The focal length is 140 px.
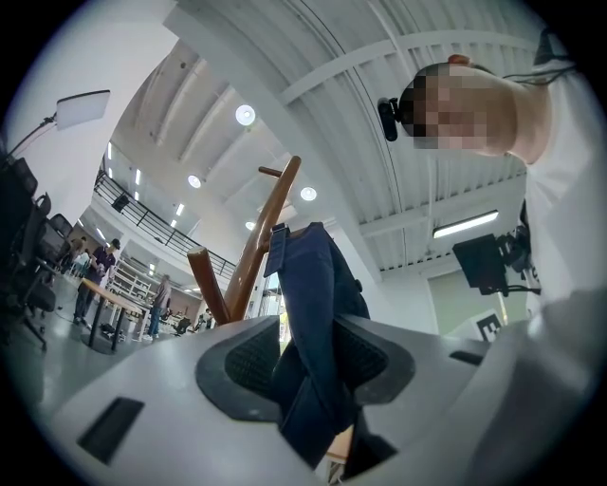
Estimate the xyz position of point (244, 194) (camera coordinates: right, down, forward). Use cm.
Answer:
(-252.1, -203.8, 546.1)

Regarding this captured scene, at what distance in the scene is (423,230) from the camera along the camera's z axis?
7.263ft

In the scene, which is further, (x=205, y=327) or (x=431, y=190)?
(x=205, y=327)

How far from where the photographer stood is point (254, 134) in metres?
3.73

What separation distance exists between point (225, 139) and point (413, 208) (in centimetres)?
568.1

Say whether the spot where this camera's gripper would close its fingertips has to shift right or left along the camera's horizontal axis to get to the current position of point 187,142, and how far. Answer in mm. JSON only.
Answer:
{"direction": "left", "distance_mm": 4249}

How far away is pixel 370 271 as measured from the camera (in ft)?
10.21

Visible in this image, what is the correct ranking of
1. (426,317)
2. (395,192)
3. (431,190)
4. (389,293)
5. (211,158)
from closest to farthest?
(431,190) → (395,192) → (426,317) → (389,293) → (211,158)

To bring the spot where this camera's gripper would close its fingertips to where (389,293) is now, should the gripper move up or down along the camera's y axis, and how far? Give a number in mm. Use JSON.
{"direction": "down", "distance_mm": 1250}

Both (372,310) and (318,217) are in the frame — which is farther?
(318,217)

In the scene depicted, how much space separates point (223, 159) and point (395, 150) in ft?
18.06

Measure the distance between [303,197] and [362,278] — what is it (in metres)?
3.08

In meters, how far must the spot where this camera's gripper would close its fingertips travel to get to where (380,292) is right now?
4.08

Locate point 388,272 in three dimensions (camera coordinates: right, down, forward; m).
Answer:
(2.265, 0.802, 3.583)

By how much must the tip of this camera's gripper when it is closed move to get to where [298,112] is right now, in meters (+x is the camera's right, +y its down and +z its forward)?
(-0.075, -1.247, 0.926)

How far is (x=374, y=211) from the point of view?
201.4cm

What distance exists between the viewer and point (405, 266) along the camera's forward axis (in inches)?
133.07

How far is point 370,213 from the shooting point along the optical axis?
2.06m

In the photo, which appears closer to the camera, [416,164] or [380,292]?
[416,164]

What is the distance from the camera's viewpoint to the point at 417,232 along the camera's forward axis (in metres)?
2.27

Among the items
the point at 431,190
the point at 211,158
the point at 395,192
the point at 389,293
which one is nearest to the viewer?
the point at 431,190

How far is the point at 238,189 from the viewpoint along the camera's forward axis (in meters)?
5.48

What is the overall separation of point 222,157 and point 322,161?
496.6 cm

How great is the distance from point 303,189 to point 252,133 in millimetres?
2474

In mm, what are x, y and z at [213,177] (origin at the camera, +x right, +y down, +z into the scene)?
(-3741, -2684, 4978)

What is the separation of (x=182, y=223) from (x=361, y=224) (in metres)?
7.22

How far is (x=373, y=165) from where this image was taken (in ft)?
4.79
